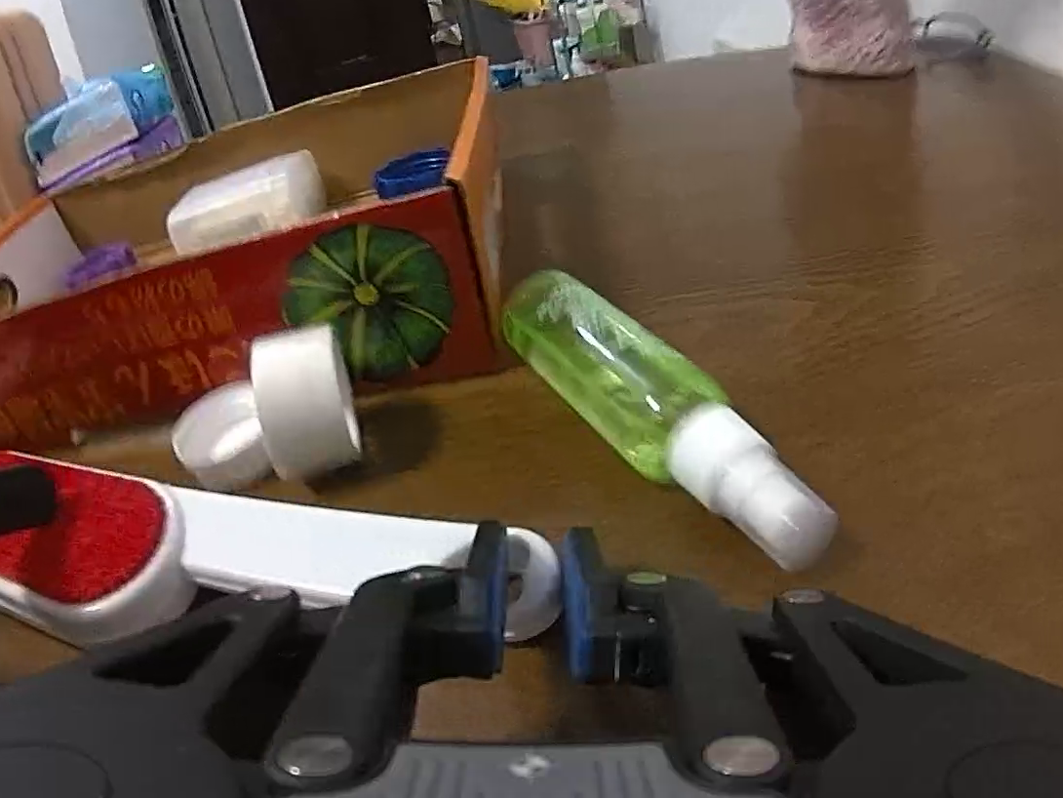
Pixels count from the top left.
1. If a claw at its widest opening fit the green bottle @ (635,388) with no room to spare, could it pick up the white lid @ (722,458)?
yes
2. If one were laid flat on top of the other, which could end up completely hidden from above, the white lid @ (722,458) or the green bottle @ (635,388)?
the white lid
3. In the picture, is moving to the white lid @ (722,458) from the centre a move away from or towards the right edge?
towards
